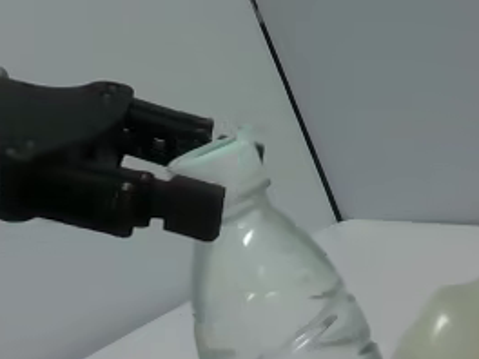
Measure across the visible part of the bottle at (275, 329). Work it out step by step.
Actual span ≈ 5.7 cm
Endpoints: (199, 358), (354, 301)
Span in the image = √((354 - 199)² + (358 - 301)²) = 165 px
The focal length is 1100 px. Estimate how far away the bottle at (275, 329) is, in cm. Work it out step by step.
Distance from the camera = focal length · actual span / span in the image = 1100 · 5.7 / 165 = 38.0 cm
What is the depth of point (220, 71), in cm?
93.6
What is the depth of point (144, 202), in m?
0.368
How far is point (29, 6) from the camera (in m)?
0.880
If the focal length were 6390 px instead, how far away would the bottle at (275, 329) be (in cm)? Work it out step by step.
Distance from the camera = focal length · actual span / span in the image = 6390 · 5.7 / 165 = 220.7 cm
